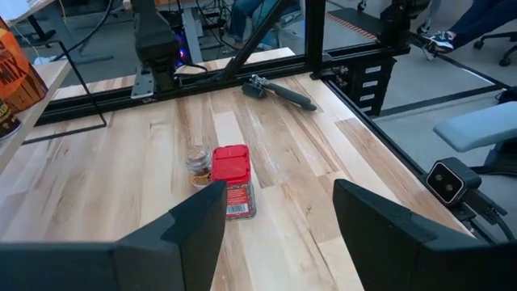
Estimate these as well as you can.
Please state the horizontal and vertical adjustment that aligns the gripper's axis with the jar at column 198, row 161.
Go 3.9 inches to the left and 3.6 inches down.
